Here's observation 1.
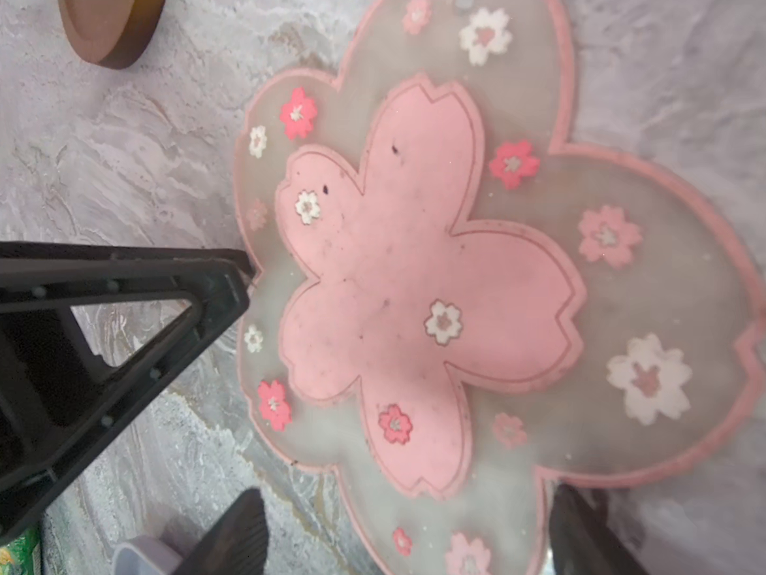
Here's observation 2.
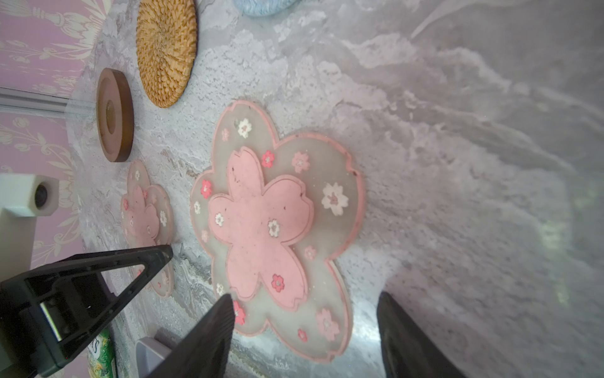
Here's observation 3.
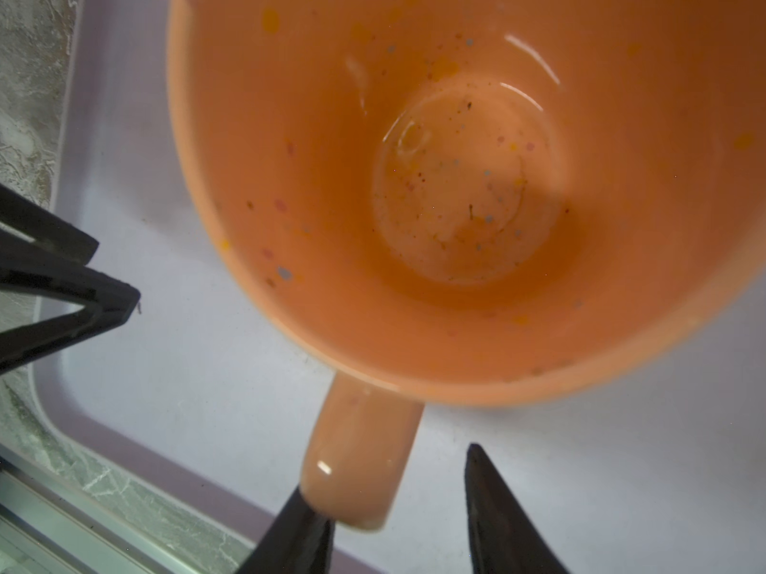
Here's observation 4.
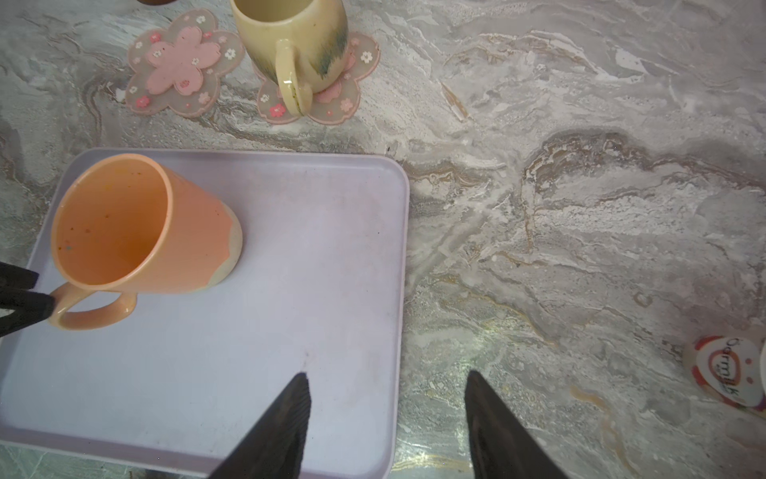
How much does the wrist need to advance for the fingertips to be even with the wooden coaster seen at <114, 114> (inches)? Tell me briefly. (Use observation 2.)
8.8 inches or so.

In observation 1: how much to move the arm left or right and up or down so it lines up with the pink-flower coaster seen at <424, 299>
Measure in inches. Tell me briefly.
That's 0.3 inches to the right and 1.1 inches up.

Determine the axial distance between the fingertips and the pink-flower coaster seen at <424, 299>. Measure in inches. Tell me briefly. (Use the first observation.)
The pink-flower coaster seen at <424, 299> is 1.3 inches ahead.

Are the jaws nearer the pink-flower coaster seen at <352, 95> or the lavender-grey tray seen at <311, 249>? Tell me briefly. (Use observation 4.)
The closer one is the lavender-grey tray.

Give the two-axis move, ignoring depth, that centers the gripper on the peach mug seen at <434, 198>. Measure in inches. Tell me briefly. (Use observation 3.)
Move the gripper 0.6 inches to the right and 2.2 inches up.

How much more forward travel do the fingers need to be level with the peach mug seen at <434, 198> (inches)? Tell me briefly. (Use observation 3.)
2.6 inches from the fingertips.

